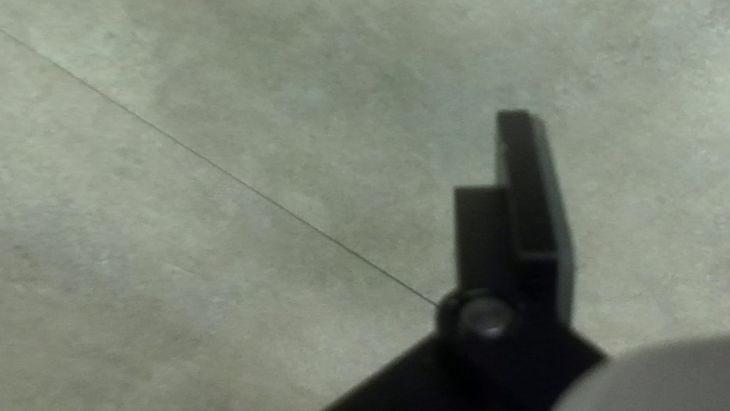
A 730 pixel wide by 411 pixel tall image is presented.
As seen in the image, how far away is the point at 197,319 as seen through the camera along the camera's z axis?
32.4 centimetres

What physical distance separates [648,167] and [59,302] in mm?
200

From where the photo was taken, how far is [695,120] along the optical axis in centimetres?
25.7

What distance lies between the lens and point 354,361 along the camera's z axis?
1.094 ft

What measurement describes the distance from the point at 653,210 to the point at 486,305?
18.7 cm

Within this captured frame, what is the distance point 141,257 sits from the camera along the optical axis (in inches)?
12.06

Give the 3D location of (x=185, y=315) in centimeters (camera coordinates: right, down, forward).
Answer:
(-6.0, 3.7, 32.3)

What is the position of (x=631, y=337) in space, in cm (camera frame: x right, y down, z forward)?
(9.4, 4.6, 31.7)

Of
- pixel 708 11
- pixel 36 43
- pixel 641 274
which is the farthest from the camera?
pixel 641 274

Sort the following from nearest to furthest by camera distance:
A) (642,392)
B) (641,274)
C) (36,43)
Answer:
(642,392) < (36,43) < (641,274)

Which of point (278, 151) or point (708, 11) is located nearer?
point (708, 11)

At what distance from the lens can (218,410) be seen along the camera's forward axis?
35.5 centimetres

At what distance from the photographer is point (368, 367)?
0.335m

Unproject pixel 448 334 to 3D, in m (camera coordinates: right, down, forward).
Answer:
(0.010, 0.015, 0.105)

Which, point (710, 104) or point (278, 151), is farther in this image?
point (278, 151)

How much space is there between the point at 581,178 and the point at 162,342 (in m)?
0.158

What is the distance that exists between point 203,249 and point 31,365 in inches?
3.50

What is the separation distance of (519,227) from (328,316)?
0.685ft

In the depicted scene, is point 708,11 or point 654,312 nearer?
point 708,11

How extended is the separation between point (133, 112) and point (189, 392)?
0.124m

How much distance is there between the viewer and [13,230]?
30.2 cm

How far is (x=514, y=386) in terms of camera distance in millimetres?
98

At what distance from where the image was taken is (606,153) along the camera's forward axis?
0.266 m
